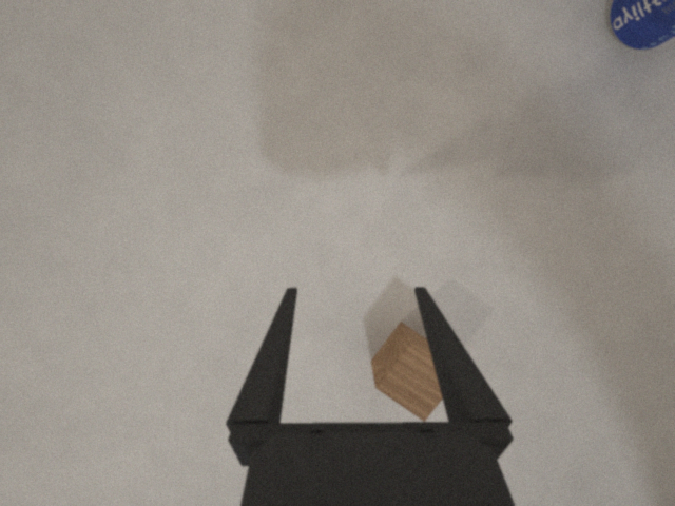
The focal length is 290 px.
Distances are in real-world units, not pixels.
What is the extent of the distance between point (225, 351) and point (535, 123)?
1.060ft

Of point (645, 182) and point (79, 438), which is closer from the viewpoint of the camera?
point (645, 182)

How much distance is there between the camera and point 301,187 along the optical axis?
244 millimetres

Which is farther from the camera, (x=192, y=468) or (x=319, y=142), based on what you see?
(x=192, y=468)

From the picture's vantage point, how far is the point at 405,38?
9.06 inches

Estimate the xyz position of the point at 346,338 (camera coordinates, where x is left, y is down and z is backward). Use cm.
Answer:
(-0.8, 7.5, -25.5)

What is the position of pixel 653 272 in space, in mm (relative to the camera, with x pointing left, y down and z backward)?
(-262, 16, -242)

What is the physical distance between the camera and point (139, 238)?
0.827 feet

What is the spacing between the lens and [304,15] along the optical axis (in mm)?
231

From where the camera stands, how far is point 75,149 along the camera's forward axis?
0.808 feet

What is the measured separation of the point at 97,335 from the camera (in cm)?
26.2

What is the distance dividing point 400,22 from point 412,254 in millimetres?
184

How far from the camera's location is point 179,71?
23.8 centimetres

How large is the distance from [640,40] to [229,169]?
326 millimetres

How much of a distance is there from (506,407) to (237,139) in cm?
32.7

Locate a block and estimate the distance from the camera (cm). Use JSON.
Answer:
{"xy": [407, 372], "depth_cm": 21.0}

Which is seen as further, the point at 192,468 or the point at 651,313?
the point at 192,468

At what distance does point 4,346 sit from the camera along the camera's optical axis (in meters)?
0.265
